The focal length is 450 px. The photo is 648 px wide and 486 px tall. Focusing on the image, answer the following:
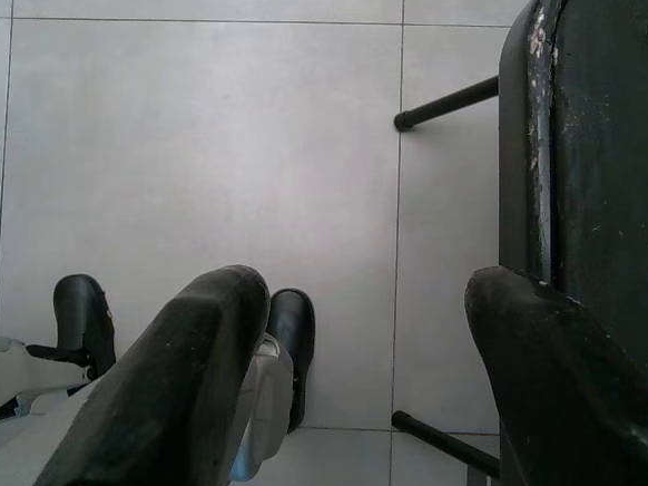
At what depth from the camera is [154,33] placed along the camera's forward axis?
0.637m

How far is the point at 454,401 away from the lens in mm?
633

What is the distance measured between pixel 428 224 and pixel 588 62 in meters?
0.435

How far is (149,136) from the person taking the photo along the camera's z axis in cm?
64.2

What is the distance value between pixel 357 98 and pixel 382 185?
0.127 meters

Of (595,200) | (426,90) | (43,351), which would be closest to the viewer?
(595,200)

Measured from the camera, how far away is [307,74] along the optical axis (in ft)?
2.073

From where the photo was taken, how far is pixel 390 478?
0.638 meters

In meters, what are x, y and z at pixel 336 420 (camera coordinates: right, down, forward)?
(0.019, 0.253, 0.646)

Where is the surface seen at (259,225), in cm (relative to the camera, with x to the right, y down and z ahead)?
(-9.1, -2.5, 64.3)

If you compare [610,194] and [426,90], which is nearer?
[610,194]

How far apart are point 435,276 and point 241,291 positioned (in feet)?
1.888

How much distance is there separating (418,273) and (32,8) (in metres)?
0.663

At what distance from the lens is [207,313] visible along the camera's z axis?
0.073 metres

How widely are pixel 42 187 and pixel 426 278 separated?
22.17 inches

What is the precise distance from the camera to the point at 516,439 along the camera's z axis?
7.7 centimetres

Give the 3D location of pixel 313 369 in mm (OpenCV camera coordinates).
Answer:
(-15, 180, 648)

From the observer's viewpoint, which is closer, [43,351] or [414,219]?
[43,351]

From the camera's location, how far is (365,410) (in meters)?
0.644

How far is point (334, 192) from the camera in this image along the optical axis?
636 millimetres

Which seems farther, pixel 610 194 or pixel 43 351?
pixel 43 351

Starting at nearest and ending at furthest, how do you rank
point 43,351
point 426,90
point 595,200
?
point 595,200 < point 43,351 < point 426,90

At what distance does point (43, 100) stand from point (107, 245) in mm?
226
